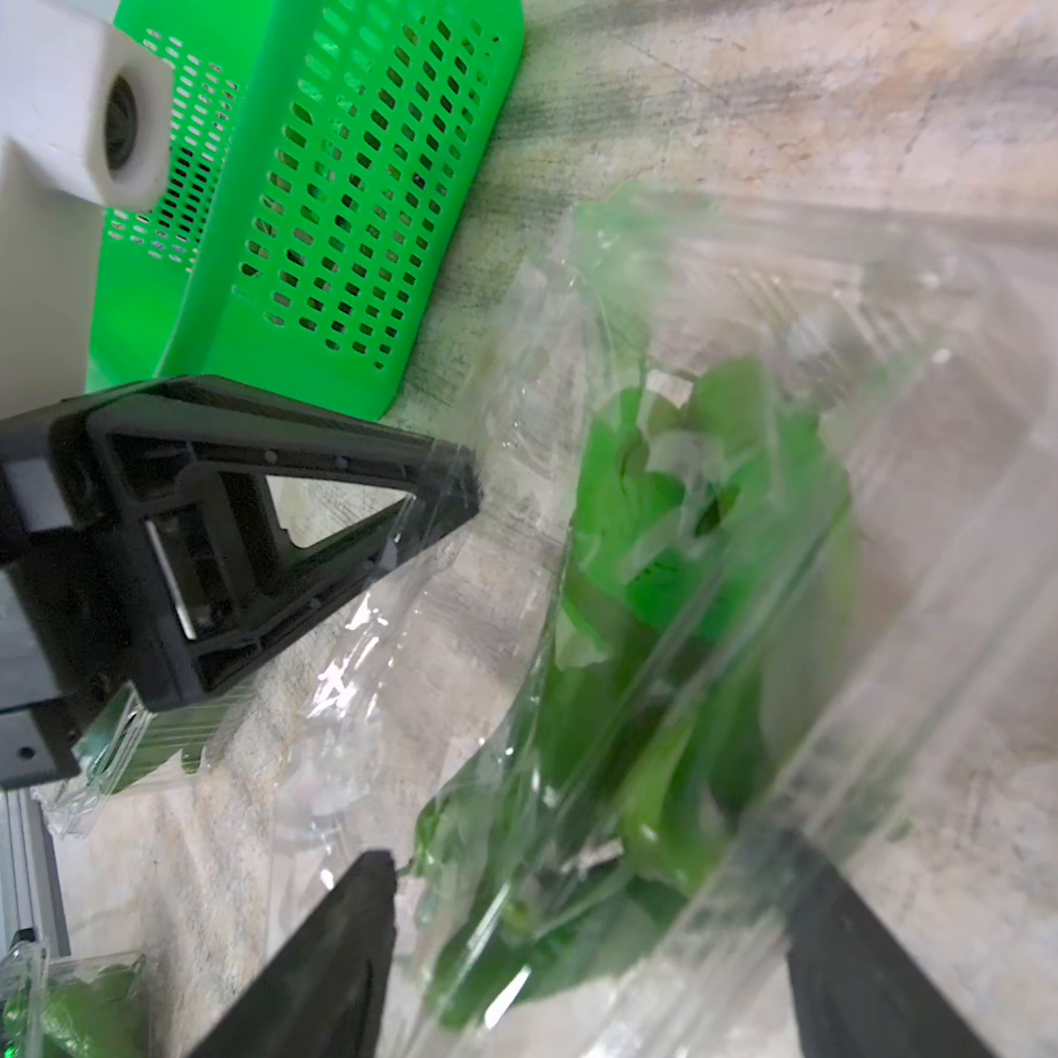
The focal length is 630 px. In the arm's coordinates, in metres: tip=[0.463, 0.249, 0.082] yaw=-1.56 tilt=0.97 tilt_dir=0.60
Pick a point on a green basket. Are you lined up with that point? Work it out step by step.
Green basket: at (272, 274)
Going straight down, the gripper lands at: (775, 843)
Gap right in the picture ≈ -0.133 m
Gap up in the picture ≈ 0.163 m
Picture right, in the arm's axes = (cos(yaw), sin(yaw)) = (cos(-1.56), sin(-1.56)) = (0.011, -1.000)
Picture up, in the arm's axes = (-sin(yaw), cos(yaw)) = (1.000, 0.011)
Move = gap right × picture right + gap up × picture up = -0.133 × (0.011, -1.000) + 0.163 × (1.000, 0.011) = (0.162, 0.135) m
New position = tip + move = (0.463, 0.249) + (0.162, 0.135) = (0.625, 0.384) m
Length of the move = √(0.162² + 0.135²) = 0.211 m
Lined up (within 0.02 m)? 0.211 ≥ 0.02, so no
